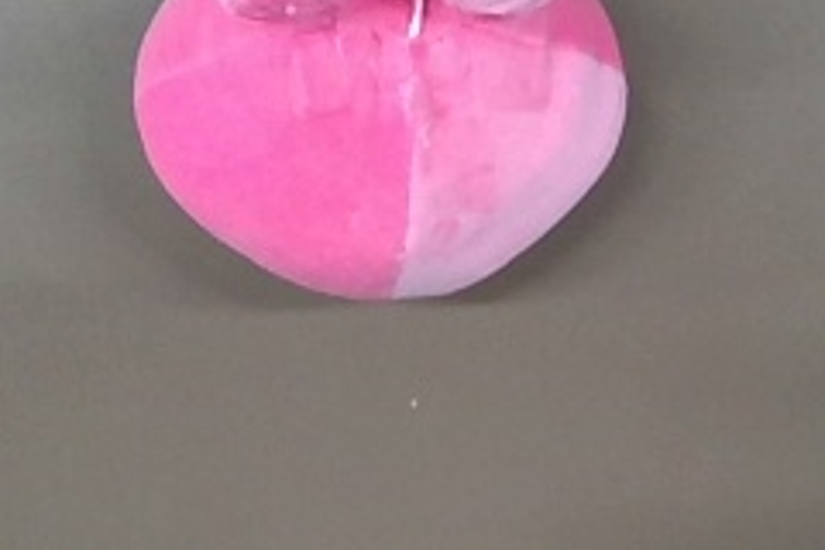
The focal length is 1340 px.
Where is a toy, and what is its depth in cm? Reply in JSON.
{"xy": [379, 97], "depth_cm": 45.4}
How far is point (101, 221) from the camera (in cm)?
59.4
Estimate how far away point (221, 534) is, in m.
0.619
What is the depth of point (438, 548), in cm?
61.8
